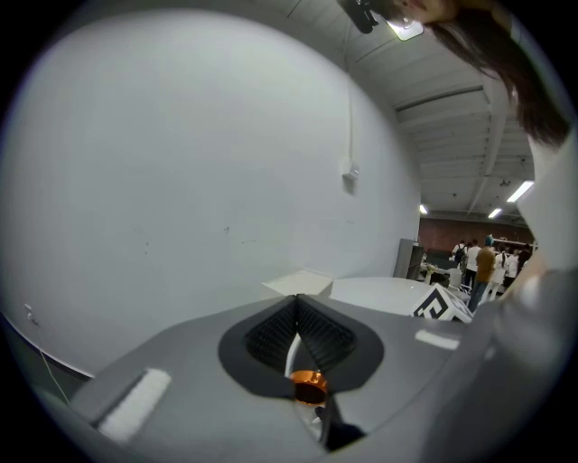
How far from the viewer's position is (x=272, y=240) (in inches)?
18.58

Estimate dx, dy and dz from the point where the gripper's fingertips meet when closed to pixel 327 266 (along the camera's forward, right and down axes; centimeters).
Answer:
(50.9, 16.9, 11.5)

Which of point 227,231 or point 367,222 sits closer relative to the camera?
point 227,231

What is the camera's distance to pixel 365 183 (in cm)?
71.1

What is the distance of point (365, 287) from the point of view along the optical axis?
1.942 ft

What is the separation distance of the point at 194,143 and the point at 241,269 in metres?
0.422

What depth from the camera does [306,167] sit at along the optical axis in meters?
0.510

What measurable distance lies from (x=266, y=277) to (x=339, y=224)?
1.327ft

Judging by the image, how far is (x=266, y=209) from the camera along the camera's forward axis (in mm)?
450

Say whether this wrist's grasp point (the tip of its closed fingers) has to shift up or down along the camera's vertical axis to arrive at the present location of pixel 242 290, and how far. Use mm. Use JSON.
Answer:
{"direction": "down", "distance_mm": 154}

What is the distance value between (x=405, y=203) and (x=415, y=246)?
446 millimetres

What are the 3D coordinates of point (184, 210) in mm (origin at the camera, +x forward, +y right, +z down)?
(328, -297, -58)

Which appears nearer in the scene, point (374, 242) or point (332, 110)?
point (332, 110)

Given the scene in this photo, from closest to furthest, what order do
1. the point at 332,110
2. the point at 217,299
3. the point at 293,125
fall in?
the point at 217,299, the point at 293,125, the point at 332,110

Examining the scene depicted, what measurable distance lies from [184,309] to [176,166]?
43.8 cm

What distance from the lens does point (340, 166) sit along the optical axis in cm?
60.3

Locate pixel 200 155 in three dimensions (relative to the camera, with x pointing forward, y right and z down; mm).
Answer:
(330, -261, -219)

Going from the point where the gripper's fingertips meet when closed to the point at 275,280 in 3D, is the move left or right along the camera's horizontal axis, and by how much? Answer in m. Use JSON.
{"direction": "left", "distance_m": 0.055}

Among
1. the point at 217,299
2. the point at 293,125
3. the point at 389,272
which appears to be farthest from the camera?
the point at 389,272

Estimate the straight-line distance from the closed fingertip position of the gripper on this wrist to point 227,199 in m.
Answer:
0.369

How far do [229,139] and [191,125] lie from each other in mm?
133

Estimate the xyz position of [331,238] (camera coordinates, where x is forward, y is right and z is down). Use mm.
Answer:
(614, 195, 36)

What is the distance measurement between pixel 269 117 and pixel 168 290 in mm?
673

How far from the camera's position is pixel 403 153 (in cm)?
105.0

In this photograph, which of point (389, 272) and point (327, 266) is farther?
point (389, 272)

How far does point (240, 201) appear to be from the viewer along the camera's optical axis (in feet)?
1.330

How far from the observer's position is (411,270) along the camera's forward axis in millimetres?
1165
